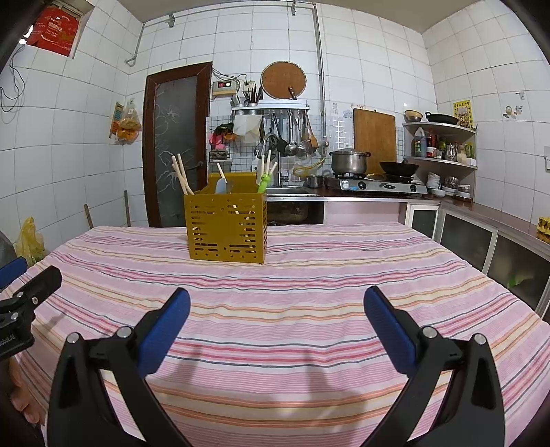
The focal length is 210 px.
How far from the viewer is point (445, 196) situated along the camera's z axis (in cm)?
139.3

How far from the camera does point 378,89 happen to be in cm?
147.2

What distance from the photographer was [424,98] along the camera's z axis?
4.865ft

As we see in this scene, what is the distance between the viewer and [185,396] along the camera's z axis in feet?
0.406

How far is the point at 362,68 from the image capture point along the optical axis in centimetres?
141.3

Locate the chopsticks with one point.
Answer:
(181, 175)

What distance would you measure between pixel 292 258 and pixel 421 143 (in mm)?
1793

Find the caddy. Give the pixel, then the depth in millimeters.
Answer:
[227,229], 380 millimeters

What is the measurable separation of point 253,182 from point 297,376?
36.1cm

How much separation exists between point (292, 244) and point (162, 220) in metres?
1.681

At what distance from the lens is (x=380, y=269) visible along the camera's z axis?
1.094ft

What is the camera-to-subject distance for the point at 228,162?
1600 mm

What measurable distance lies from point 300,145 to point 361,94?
2.594 ft

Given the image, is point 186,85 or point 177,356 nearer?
point 177,356

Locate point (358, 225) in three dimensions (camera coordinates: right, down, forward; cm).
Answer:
(23.4, -0.2, 57.0)

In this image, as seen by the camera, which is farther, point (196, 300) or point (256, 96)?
point (256, 96)

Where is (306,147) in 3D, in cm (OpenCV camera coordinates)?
(23.6, -59.7, 153.3)

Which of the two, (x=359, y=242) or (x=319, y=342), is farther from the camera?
(x=359, y=242)

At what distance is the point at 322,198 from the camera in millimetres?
1128
